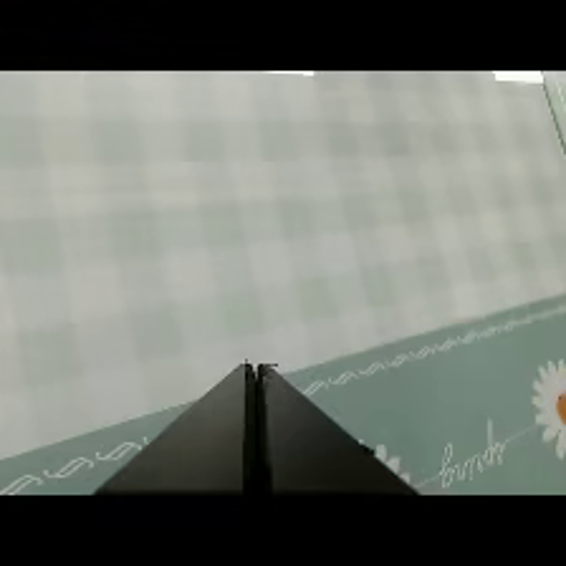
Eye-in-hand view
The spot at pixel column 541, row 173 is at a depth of 29.0 inches.
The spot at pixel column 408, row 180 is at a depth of 24.4 inches.
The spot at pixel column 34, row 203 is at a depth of 16.8 inches.
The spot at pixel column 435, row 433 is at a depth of 21.8 inches.
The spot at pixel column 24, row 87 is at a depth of 17.4 inches.
